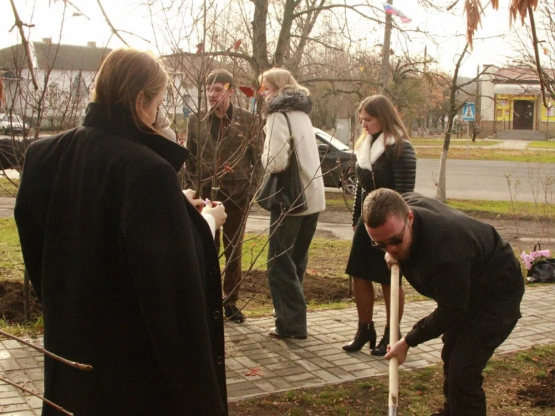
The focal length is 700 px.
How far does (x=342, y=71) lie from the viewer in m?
17.2

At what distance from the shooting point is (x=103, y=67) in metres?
2.29

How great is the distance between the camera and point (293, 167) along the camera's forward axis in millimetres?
5332

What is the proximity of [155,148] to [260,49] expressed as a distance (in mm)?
11221

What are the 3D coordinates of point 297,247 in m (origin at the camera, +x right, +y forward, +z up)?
(0.16, 5.64, -0.32)

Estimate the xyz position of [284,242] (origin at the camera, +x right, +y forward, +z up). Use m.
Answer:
(0.05, 5.36, -0.27)

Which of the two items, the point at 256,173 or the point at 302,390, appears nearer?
the point at 302,390

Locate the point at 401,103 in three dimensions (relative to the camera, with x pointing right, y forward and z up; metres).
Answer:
(2.61, 14.75, 2.20)

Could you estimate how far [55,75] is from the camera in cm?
961

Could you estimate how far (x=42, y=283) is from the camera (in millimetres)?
2340

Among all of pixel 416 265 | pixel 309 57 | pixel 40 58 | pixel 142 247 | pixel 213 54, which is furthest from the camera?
pixel 309 57

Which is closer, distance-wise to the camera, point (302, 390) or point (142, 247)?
point (142, 247)

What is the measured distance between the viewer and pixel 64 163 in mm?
2291

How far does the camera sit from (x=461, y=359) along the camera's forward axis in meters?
3.51

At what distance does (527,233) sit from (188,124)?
350 inches

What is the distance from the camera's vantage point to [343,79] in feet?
53.0

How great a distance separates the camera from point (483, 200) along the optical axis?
16844mm

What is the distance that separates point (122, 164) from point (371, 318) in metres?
3.41

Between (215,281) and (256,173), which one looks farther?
(256,173)

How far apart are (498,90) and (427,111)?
5662 millimetres

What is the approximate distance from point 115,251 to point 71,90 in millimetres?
4141

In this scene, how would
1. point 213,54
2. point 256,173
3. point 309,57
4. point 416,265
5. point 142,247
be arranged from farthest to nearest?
point 309,57
point 256,173
point 213,54
point 416,265
point 142,247

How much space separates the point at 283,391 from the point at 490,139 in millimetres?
54648
